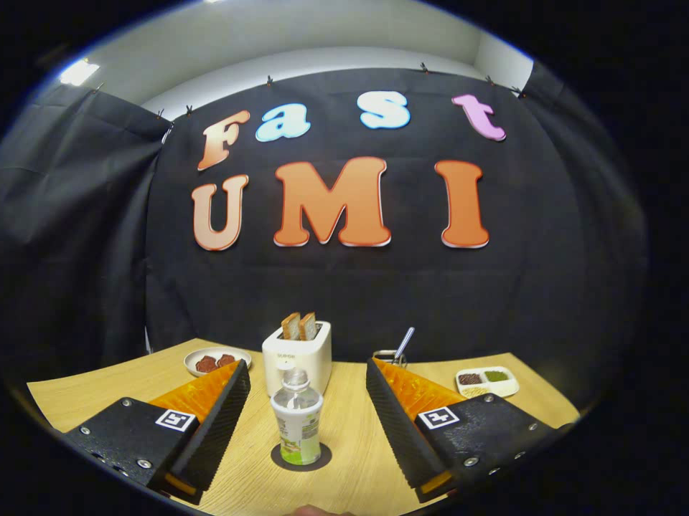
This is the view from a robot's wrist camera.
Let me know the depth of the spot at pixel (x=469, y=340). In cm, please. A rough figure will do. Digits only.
56
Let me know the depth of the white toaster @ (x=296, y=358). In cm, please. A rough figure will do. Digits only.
38
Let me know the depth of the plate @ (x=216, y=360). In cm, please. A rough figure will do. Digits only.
45
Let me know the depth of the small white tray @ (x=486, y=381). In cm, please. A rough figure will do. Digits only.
38
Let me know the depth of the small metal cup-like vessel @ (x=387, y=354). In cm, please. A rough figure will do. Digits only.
53
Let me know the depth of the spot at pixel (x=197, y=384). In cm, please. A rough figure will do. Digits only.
9
